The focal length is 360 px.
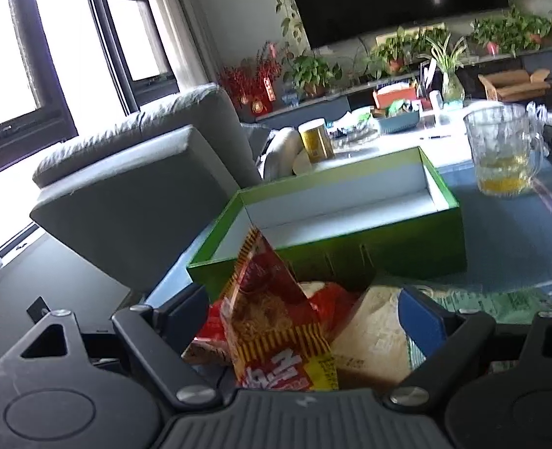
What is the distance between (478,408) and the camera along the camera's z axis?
0.161 feet

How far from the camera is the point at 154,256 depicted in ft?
3.07

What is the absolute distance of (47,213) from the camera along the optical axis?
0.79 metres

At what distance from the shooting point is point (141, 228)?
0.83m

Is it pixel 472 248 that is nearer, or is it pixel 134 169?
pixel 472 248

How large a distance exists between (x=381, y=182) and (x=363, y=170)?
3.1cm

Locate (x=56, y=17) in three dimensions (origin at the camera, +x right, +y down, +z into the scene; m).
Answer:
(-1.180, -1.047, 1.418)

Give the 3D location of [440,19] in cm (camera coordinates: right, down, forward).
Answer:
(116.8, -147.0, 211.9)

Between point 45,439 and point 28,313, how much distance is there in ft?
4.18

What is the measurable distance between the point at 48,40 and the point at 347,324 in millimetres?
1730

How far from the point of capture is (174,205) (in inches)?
30.14

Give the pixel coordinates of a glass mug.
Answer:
(502, 152)

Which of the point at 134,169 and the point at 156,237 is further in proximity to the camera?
the point at 156,237

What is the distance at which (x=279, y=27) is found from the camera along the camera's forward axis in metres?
2.38

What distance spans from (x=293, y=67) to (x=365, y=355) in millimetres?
2497

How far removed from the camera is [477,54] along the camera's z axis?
2141 mm

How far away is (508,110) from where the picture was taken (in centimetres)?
38.0
